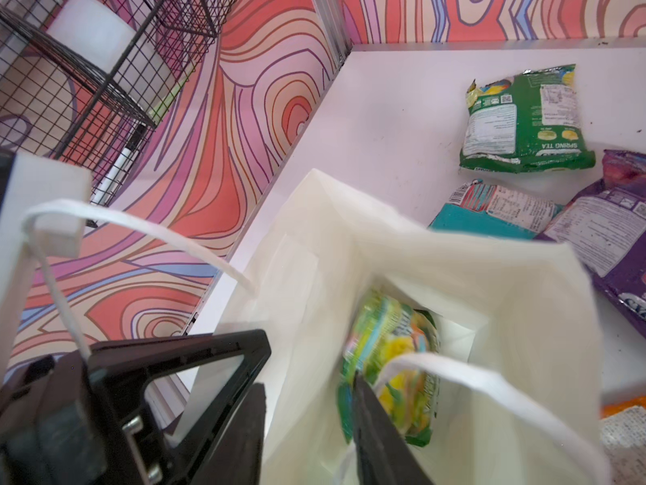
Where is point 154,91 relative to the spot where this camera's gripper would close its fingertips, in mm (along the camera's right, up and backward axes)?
(-160, 188, -162)

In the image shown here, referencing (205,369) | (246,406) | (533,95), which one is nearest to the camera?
(246,406)

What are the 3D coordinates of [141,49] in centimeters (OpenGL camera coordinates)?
(-16.0, 15.8, -22.9)

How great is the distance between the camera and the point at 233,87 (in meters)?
0.481

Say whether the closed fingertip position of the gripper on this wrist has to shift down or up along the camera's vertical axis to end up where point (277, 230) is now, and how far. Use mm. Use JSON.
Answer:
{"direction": "up", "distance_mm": 57}

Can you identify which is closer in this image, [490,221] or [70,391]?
[70,391]

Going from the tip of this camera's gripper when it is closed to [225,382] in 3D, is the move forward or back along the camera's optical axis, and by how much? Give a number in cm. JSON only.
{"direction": "forward", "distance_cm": 4.4}

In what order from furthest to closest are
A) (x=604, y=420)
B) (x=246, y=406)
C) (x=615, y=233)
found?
(x=615, y=233), (x=604, y=420), (x=246, y=406)

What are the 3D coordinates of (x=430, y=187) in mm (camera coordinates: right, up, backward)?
(159, 77, -415)

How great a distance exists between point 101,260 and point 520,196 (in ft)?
1.925

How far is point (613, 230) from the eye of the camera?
10.72 inches

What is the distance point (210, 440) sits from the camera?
0.124 m

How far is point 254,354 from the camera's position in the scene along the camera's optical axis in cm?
15.1

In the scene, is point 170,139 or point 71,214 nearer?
point 71,214

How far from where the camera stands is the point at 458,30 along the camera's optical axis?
496 millimetres

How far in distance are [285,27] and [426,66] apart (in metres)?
0.276

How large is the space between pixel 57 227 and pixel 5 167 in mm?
23

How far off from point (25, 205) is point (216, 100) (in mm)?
445

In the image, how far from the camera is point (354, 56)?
0.591 metres

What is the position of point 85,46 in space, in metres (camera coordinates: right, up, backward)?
(-0.206, 0.159, -0.223)

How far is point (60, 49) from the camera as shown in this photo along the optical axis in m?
0.213

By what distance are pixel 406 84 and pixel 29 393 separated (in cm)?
58.4

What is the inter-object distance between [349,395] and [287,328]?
0.108 metres

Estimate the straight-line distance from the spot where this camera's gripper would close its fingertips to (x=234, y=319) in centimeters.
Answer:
7.2

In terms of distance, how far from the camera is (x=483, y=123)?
0.377 m

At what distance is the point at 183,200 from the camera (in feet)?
1.579
